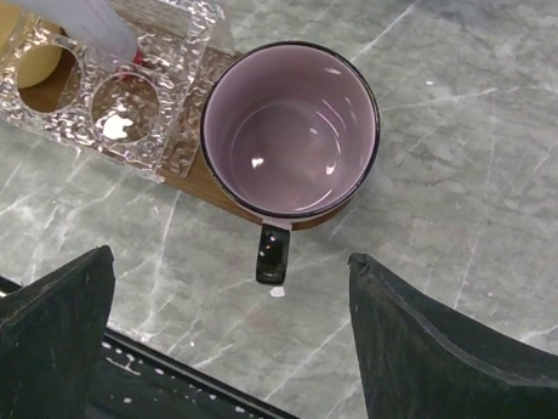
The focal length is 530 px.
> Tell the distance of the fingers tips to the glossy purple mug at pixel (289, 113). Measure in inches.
about 7.8 inches
